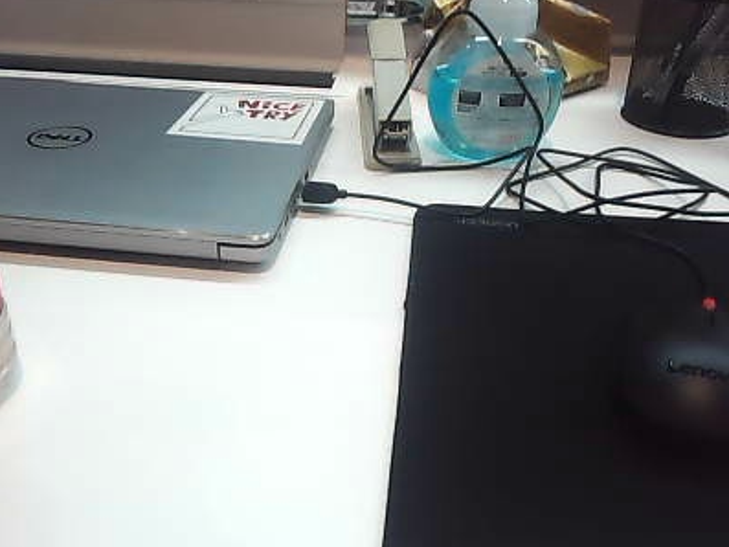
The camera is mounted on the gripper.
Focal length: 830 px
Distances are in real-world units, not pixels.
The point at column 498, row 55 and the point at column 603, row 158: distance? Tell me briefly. About 104 millimetres apart.
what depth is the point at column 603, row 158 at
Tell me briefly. Depth: 573 millimetres.
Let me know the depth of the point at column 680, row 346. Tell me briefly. Somewhere near 331 millimetres.
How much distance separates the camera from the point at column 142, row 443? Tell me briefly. Depth: 317 millimetres.
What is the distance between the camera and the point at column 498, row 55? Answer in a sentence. I'd estimate 535 millimetres.
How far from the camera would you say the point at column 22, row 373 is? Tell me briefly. Roughly 351 millimetres.
